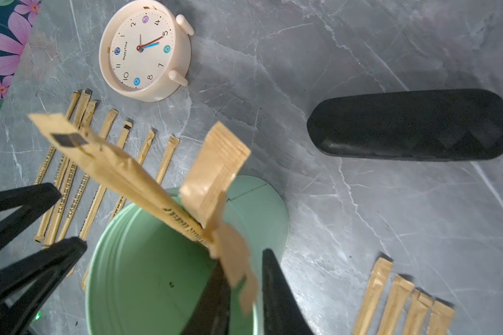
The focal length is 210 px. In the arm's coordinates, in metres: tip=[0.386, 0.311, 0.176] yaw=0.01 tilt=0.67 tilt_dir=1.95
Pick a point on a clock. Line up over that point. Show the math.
Clock: at (145, 43)
Going straight down, the gripper lands at: (277, 211)
Offset right in the picture: about -0.171 m
Offset up in the picture: about 0.199 m
Picture right, in the arm's axes = (cos(yaw), sin(yaw)) = (cos(0.01), sin(0.01)) = (1.000, 0.010)
Picture up, in the arm's axes = (-sin(yaw), cos(yaw)) = (-0.010, 1.000)
Move = offset right * picture right + offset up * picture up = -0.171 * (1.000, 0.010) + 0.199 * (-0.010, 1.000) = (-0.173, 0.197) m
New position = tip + move = (0.386, 0.311) + (-0.173, 0.197) = (0.213, 0.508) m
Length of the move = sqrt((-0.173)^2 + 0.197^2) = 0.262 m
Lined up already (within 0.02 m)? 0.262 >= 0.02, so no
